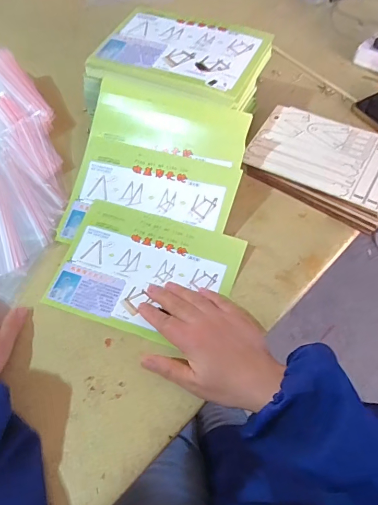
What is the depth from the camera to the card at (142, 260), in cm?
45.9
